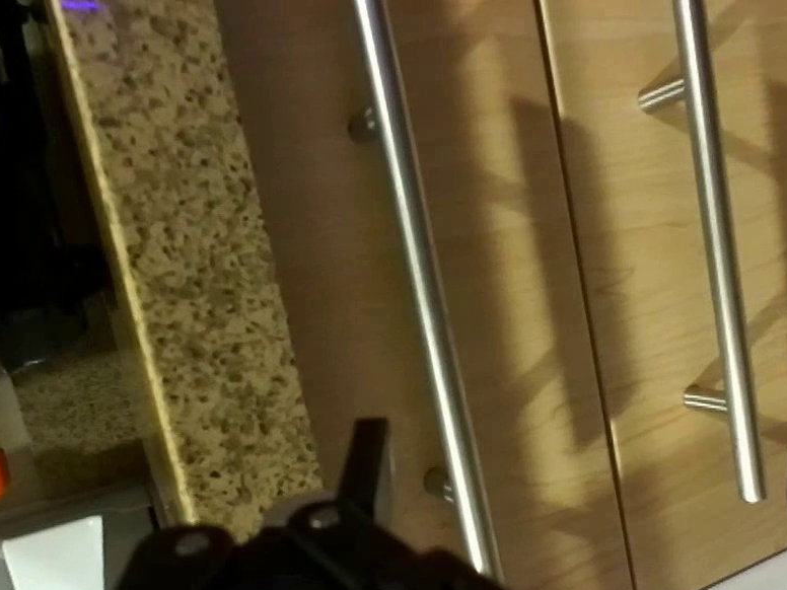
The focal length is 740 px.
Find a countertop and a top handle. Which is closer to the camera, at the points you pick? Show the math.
Countertop: at (203, 254), depth ≈ 20.3 cm
Top handle: at (426, 284), depth ≈ 23.4 cm
Comparison: 20.3 < 23.4
Closer to the camera: countertop
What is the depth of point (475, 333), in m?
0.277
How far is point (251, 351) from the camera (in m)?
0.210
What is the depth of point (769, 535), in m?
0.356
